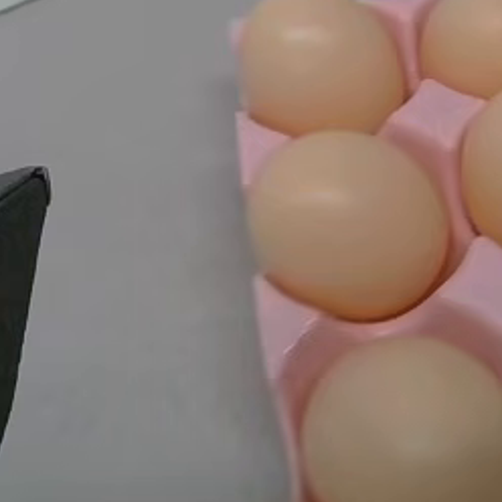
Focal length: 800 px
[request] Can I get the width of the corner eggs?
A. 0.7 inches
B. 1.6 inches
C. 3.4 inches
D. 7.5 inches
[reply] B.
